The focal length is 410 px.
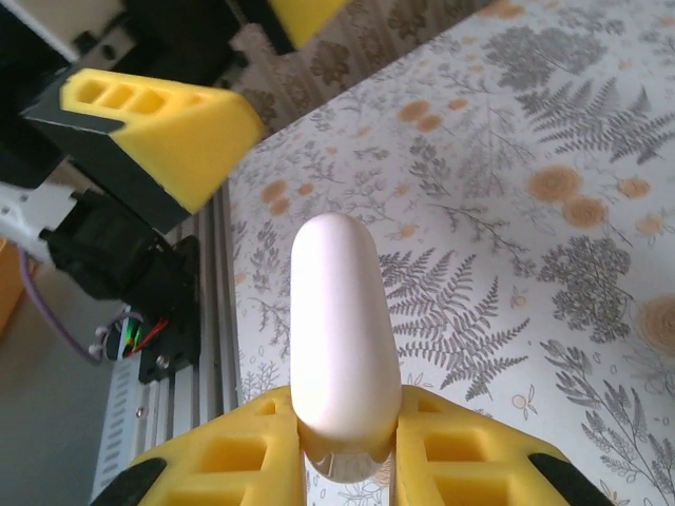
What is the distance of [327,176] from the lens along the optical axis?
0.503 meters

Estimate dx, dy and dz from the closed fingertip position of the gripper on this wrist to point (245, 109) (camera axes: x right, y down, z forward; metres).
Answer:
(-0.029, -0.078, 0.028)

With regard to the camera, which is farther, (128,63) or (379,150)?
(379,150)

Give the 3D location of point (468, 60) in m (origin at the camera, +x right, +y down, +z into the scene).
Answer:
(0.163, -0.245, 0.521)

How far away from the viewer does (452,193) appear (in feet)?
1.290

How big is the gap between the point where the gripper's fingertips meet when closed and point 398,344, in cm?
23.6

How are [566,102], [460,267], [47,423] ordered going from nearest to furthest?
[460,267] → [566,102] → [47,423]

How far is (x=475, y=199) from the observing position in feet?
1.234

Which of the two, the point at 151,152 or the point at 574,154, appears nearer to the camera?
the point at 151,152

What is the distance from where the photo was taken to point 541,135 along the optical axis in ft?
1.270

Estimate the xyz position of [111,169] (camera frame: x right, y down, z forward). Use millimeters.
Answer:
(-74, -27, 131)

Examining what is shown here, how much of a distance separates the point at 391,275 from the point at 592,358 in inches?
6.47

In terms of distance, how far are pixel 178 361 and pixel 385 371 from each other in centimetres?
38.8

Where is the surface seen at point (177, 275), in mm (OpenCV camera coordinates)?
(-182, 26, 460)

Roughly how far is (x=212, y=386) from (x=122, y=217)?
180mm

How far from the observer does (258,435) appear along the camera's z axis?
7.0 centimetres

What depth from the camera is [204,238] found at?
1.798 feet

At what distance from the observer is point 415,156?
0.452 meters

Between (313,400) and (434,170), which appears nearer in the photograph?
(313,400)

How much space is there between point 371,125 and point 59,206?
13.99 inches

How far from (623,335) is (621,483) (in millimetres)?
86

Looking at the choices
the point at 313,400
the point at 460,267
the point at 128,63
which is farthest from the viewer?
the point at 460,267

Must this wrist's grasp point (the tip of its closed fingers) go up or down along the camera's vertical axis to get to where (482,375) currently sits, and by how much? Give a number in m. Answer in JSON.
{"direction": "down", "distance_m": 0.048}

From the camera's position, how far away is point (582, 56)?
1.403 ft

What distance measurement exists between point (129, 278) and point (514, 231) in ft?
1.195

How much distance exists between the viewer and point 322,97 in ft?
2.289

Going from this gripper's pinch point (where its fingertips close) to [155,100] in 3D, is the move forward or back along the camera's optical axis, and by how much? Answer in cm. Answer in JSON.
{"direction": "forward", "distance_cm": 2.9}
